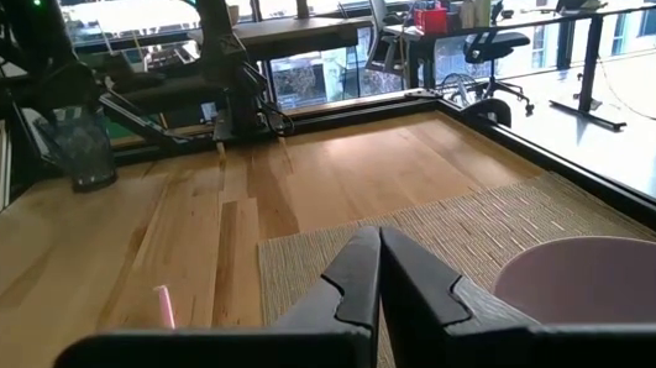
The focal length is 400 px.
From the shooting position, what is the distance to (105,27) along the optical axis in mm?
2904

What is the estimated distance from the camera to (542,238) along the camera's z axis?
1.242 feet

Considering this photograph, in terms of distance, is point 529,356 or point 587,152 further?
point 587,152

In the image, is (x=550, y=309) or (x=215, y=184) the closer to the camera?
(x=550, y=309)

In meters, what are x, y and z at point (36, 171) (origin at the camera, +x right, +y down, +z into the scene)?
(-0.476, -0.022, 0.671)

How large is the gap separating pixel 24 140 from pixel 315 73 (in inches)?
110.73

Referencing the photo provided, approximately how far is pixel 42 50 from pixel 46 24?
1.26 inches

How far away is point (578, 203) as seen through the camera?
1.398ft

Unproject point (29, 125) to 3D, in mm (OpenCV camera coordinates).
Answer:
(-475, -94, 651)

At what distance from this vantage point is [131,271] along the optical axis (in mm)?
418

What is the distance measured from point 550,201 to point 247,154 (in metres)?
0.454

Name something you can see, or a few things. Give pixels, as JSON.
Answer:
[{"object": "dark mesh cup", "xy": [78, 147]}]

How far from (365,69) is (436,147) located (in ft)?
9.429

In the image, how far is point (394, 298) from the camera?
0.086 meters

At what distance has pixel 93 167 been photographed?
62.7 centimetres

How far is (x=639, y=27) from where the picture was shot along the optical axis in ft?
12.531

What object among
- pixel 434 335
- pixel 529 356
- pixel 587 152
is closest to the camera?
pixel 529 356

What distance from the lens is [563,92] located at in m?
3.450
